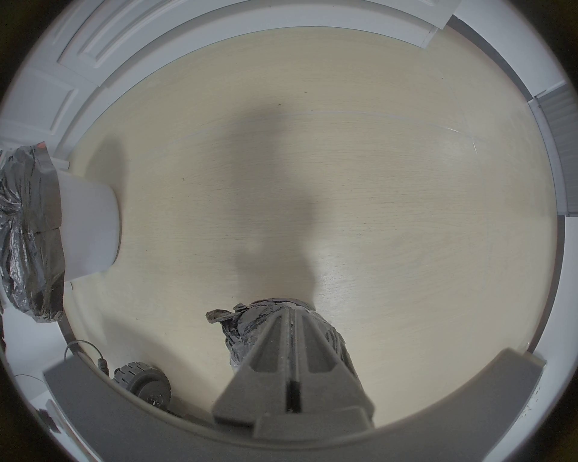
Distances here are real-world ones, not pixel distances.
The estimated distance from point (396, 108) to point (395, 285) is 10.0 inches.
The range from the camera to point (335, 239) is 6.9 inches.
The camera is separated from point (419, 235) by 6.6 inches.
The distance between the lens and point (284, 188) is 7.0 inches.
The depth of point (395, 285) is 6.8 inches.
